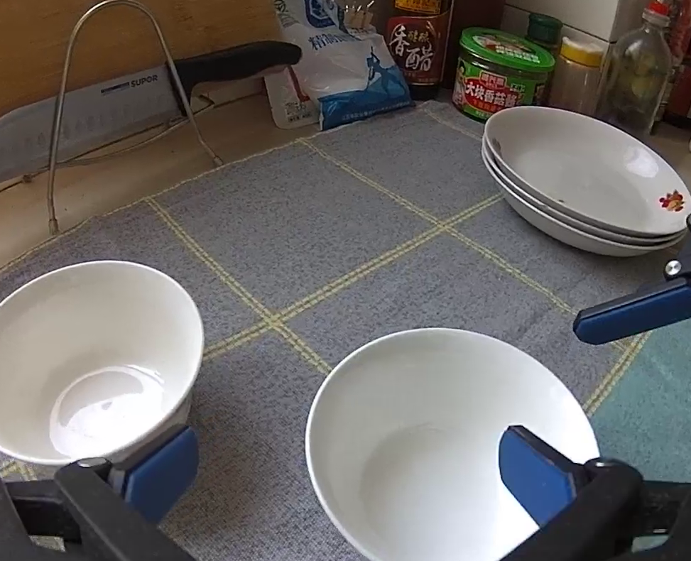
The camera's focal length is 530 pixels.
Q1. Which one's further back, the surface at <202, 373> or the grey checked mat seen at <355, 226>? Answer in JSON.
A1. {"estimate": "grey checked mat seen at <355, 226>"}

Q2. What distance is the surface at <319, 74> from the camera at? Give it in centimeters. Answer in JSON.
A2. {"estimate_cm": 47.6}

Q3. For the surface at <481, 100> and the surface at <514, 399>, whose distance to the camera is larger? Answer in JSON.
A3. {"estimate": "surface at <481, 100>"}

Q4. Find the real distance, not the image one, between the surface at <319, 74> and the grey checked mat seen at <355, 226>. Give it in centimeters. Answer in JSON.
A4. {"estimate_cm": 19.2}

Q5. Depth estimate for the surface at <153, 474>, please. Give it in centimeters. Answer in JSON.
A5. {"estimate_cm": 11.1}

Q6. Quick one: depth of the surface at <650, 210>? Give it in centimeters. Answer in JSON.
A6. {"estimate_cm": 39.9}

